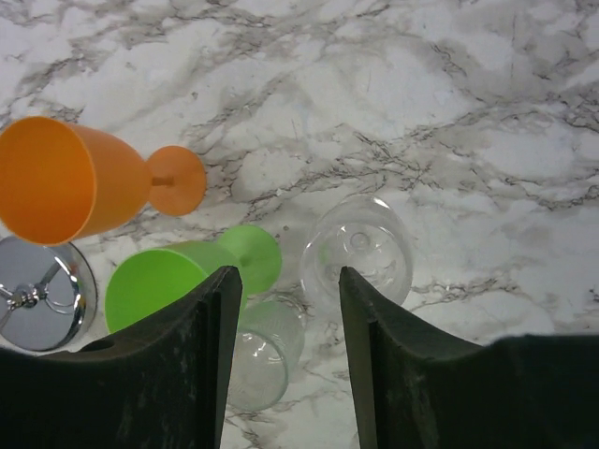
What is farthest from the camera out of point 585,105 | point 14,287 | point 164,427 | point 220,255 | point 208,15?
point 14,287

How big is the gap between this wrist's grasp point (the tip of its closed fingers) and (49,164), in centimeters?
20.9

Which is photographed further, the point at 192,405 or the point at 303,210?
the point at 303,210

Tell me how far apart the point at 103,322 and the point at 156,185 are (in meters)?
0.19

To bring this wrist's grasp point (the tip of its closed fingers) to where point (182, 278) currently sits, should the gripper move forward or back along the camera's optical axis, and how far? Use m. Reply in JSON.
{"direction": "forward", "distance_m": 0.104}

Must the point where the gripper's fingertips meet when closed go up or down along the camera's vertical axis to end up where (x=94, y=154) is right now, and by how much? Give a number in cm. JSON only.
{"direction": "up", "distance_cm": 6.5}

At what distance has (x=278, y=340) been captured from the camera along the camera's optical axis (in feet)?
0.92

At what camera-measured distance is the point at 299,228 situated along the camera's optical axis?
0.38 meters

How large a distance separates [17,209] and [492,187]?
0.38 metres

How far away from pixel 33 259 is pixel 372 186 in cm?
38.9

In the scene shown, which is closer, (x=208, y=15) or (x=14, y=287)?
(x=208, y=15)

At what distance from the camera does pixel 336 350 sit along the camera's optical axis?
38.5cm

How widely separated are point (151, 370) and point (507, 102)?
36.5 centimetres

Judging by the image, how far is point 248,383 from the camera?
27.8 centimetres

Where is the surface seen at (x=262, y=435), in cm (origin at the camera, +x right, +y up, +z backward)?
(-4.5, -23.7, -41.4)

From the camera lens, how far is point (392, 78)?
13.46 inches

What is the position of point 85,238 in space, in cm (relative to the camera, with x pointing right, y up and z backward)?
(-25.1, -1.4, -42.1)

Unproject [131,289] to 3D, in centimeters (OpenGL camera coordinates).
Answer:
(-11.2, -4.1, -23.8)

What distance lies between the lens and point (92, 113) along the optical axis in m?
0.40

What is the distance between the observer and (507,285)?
1.138 feet

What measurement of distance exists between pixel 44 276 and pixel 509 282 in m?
0.50

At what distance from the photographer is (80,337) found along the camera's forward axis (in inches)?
17.26

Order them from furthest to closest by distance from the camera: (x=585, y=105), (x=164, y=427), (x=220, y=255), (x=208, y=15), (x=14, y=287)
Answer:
1. (x=14, y=287)
2. (x=208, y=15)
3. (x=585, y=105)
4. (x=220, y=255)
5. (x=164, y=427)

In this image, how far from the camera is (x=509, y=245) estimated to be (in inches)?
13.46

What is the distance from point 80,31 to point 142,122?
0.12 m

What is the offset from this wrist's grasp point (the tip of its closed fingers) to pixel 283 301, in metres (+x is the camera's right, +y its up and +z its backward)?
(-0.014, -0.059, -0.236)
